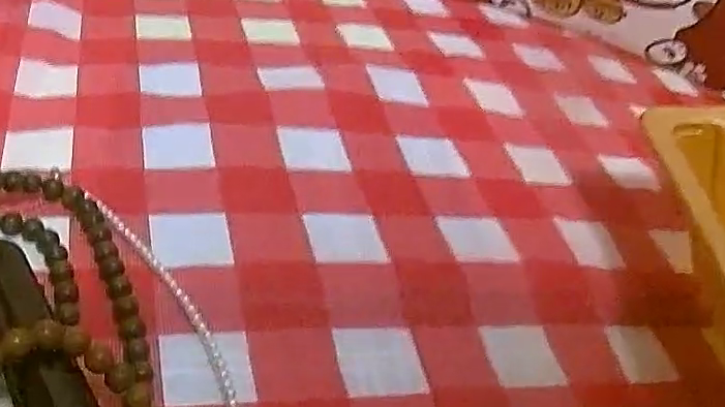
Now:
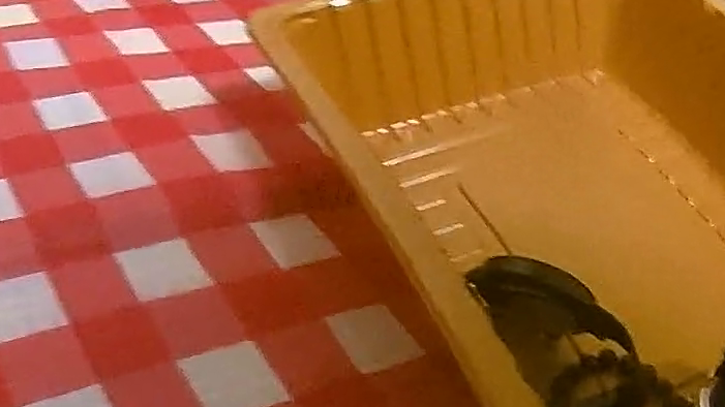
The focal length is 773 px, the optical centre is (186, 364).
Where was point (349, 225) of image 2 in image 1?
[692, 351]
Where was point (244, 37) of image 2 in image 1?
[598, 121]
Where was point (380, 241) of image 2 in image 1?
[715, 374]
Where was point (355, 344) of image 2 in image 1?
out of view
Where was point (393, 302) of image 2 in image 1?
out of view
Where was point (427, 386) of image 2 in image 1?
out of view
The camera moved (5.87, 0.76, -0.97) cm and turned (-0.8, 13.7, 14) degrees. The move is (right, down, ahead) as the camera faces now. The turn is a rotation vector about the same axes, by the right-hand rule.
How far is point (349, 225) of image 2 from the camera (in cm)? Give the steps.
Match in image 1: (692, 351)
Lens distortion: too large to triangulate
Depth ≈ 30.5 cm
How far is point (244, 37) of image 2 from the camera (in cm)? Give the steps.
Match in image 1: (598, 121)
Lens distortion: too large to triangulate
Depth ≈ 40.0 cm
